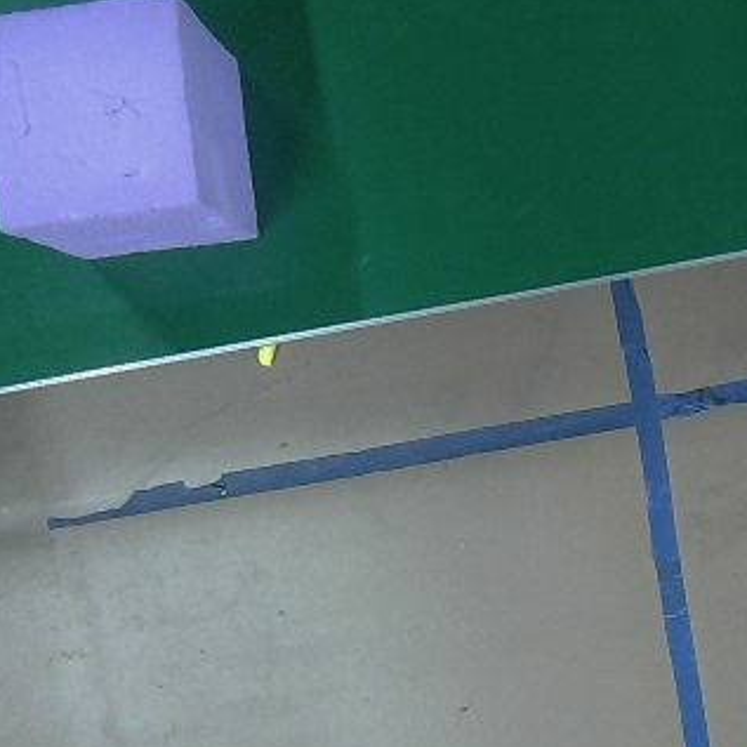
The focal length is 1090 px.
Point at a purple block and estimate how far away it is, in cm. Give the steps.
Location: (114, 97)
Edge pixels: (99, 1), (130, 254)
Size in pixels = √((130 − 99)² + (254 − 1)²) = 255 px
Physical size ≈ 7.5 cm
Depth = focal length × physical size / size in pixels = 1090 × 7.5 / 255 = 32.1 cm
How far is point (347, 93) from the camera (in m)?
0.359
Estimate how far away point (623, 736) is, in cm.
45.8
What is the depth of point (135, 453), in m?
0.448
